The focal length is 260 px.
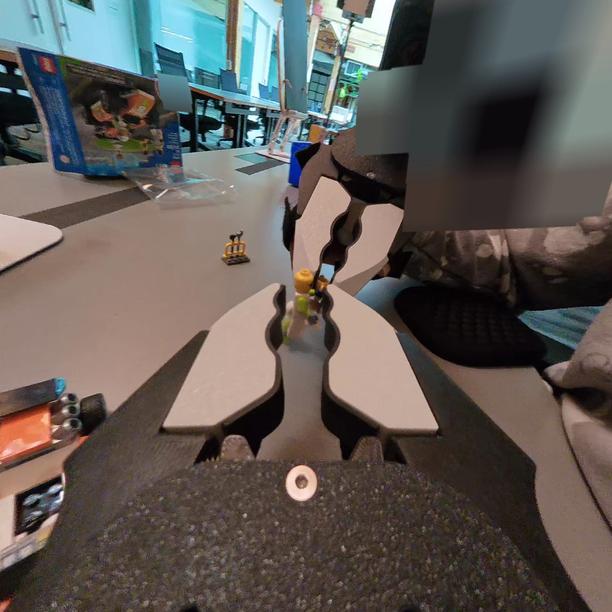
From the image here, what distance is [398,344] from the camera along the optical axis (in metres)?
0.090

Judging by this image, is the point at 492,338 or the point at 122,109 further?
the point at 122,109

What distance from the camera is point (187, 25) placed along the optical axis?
445.7 cm

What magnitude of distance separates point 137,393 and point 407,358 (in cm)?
8.0

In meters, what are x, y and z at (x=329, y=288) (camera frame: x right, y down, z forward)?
(0.011, -0.008, 0.121)

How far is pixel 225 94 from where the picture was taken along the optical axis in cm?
285.6

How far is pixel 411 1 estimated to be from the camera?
117mm

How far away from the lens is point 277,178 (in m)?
0.762

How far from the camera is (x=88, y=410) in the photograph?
0.449 ft

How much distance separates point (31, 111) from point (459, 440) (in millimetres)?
2678

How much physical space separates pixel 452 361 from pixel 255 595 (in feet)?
0.936

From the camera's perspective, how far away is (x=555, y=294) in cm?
31.0

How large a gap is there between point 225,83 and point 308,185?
4.871 m

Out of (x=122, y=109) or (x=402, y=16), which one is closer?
(x=402, y=16)

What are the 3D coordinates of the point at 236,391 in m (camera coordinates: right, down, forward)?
(-0.019, 0.024, 0.071)

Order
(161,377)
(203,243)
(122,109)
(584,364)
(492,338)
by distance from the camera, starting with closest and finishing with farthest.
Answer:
(161,377) < (584,364) < (492,338) < (203,243) < (122,109)

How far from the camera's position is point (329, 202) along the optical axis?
0.569 ft
